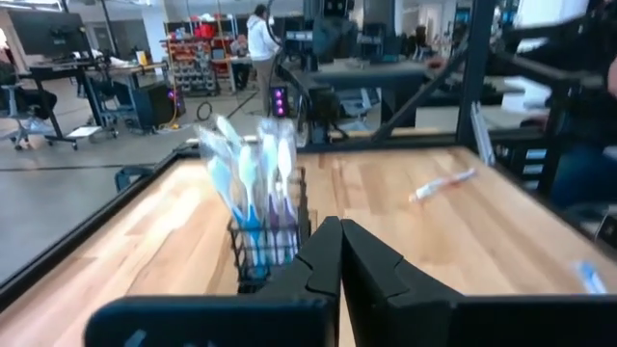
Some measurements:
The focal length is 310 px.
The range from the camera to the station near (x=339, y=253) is 7.9 centimeters.
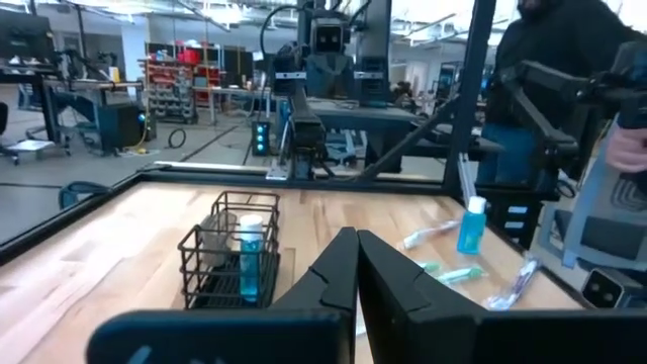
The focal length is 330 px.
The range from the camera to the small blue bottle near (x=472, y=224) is 52.5 centimeters.
